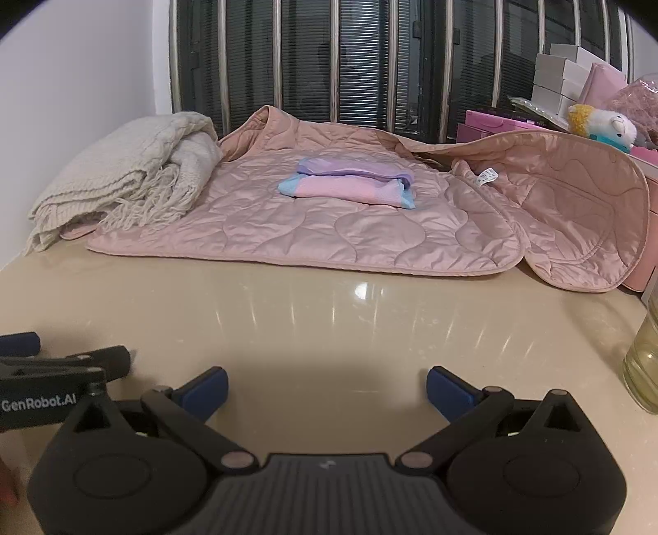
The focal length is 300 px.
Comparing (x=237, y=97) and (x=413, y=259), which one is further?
(x=237, y=97)

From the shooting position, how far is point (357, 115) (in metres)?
0.683

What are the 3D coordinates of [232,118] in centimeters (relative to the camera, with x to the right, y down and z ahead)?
(-23.6, -44.9, 64.7)

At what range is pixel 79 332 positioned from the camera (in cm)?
18.5

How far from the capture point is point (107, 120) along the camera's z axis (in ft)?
1.606

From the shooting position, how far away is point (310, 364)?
0.170m

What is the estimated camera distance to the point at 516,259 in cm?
22.4

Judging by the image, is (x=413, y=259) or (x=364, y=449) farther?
(x=413, y=259)

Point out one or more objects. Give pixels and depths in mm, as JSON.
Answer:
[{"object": "quilted pink jacket", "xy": [350, 230], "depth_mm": 285}, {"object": "small folded pink-and-blue garment", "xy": [350, 186], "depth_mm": 349}, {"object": "glossy beige bench", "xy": [330, 329], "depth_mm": 192}]

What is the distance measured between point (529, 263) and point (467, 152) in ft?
0.982

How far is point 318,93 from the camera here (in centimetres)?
61.7

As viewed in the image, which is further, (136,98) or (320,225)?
(136,98)

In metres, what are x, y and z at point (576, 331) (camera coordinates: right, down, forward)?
(0.197, 0.027, 0.181)

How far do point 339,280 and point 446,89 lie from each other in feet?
2.094

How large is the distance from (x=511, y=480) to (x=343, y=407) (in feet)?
0.356

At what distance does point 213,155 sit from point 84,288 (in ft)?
0.986

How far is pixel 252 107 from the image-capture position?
2.089 feet

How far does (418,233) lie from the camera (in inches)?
11.16
